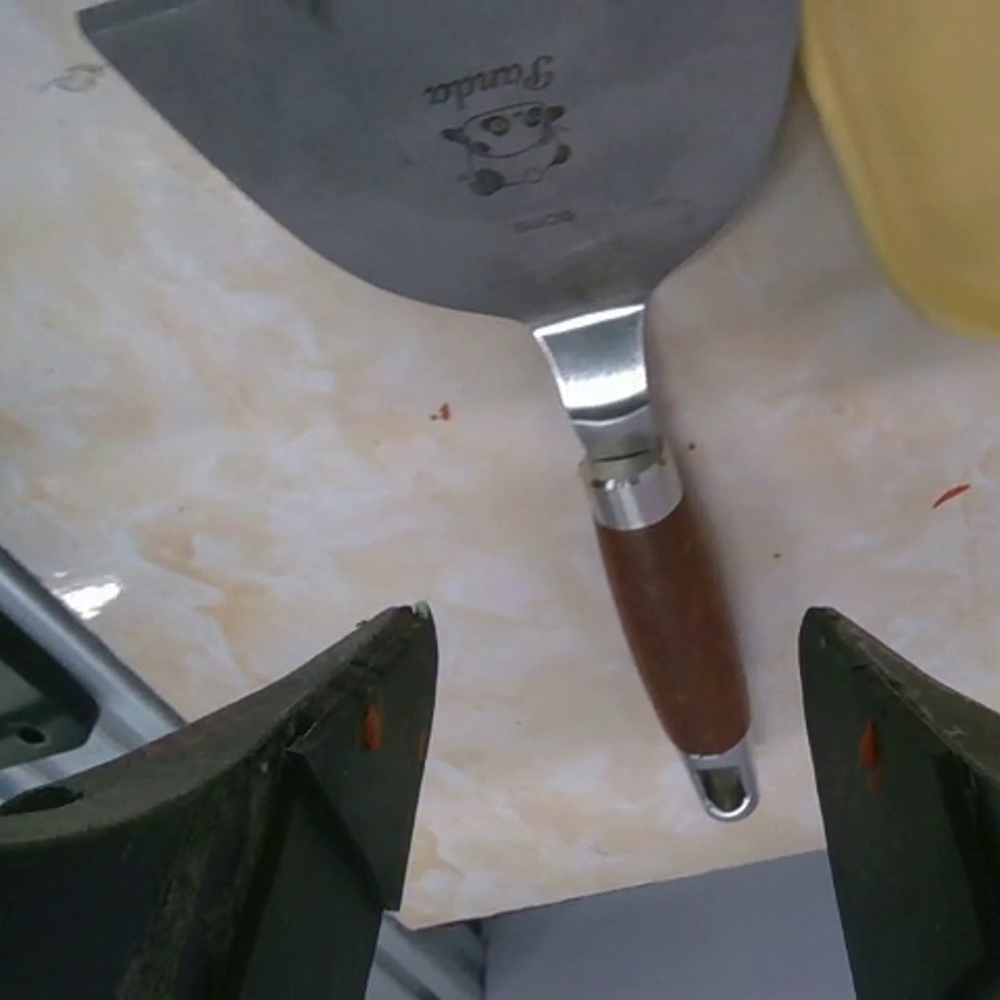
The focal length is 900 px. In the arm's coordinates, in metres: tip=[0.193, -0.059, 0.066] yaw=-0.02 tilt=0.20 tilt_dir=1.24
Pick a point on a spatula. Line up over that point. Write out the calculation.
Spatula: pixel (501, 151)
Going straight down, the gripper lands at: (600, 481)
Error right in the image ~ -0.014 m
Error up in the image ~ 0.065 m
Image right, in the arm's axes = (cos(yaw), sin(yaw)) = (cos(-0.02), sin(-0.02)) = (1.000, -0.020)
Image up, in the arm's axes = (-sin(yaw), cos(yaw)) = (0.020, 1.000)
Move = error right * image right + error up * image up = -0.014 * (1.000, -0.020) + 0.065 * (0.020, 1.000) = (-0.013, 0.065) m
Goal = tip + move = (0.193, -0.059) + (-0.013, 0.065) = (0.180, 0.006) m
Length of the move = sqrt((-0.013)**2 + 0.065**2) = 0.066 m
Lined up before moving (within 0.02 m)? 0.066 >= 0.02, so no
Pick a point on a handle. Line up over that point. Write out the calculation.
Handle: pixel (655, 546)
Going straight down, the gripper lands at: (600, 481)
Error right in the image ~ 0.010 m
Error up in the image ~ -0.015 m
Image right, in the arm's axes = (cos(yaw), sin(yaw)) = (cos(-0.02), sin(-0.02)) = (1.000, -0.020)
Image up, in the arm's axes = (-sin(yaw), cos(yaw)) = (0.020, 1.000)
Move = error right * image right + error up * image up = 0.010 * (1.000, -0.020) + (-0.015) * (0.020, 1.000) = (0.010, -0.015) m
Goal = tip + move = (0.193, -0.059) + (0.010, -0.015) = (0.203, -0.074) m
Length of the move = sqrt(0.010**2 + (-0.015)**2) = 0.018 m
Lined up before moving (within 0.02 m)? 0.018 < 0.02, so yes
